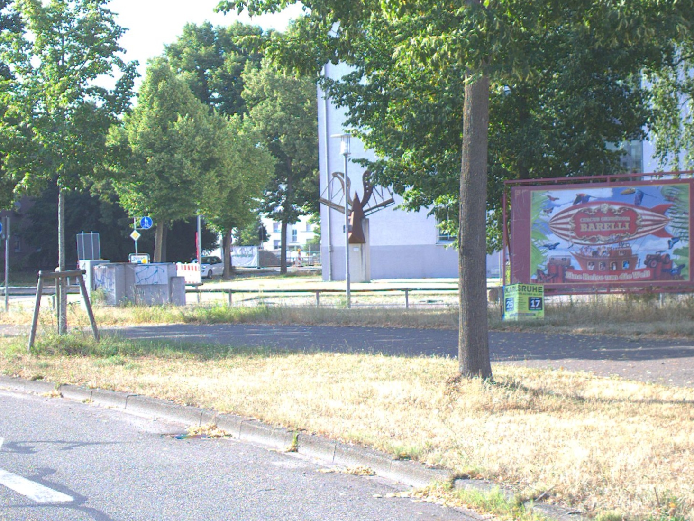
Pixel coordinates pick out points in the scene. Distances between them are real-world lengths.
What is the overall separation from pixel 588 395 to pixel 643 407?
122 centimetres

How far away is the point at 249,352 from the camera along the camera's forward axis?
2405cm

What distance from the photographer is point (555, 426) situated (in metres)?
13.5

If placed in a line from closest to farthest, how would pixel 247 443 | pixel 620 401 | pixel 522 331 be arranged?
pixel 247 443, pixel 620 401, pixel 522 331

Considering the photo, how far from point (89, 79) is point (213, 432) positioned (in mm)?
9538

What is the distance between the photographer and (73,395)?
18199mm

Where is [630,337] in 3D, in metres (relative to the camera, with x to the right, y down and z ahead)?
(4.11, 1.11, 23.55)

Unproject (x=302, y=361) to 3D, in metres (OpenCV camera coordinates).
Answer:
(-0.60, 1.36, 21.98)

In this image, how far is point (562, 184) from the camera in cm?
2744

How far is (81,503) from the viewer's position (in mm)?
10018

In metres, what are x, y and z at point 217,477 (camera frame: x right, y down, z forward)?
(-0.91, 1.52, 11.45)

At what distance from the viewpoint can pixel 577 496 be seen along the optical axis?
933 centimetres

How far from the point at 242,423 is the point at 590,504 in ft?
18.5

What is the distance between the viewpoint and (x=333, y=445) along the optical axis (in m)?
12.4

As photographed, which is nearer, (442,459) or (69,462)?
(442,459)

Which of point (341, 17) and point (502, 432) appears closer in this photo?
point (502, 432)

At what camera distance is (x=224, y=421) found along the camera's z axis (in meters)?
14.4

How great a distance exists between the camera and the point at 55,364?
22654 mm

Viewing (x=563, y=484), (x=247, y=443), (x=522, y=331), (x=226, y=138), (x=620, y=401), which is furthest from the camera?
(x=226, y=138)

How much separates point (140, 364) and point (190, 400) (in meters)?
6.43

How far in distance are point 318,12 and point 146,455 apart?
5354mm

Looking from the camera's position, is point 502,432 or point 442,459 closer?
point 442,459

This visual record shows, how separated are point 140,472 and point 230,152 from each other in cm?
6835
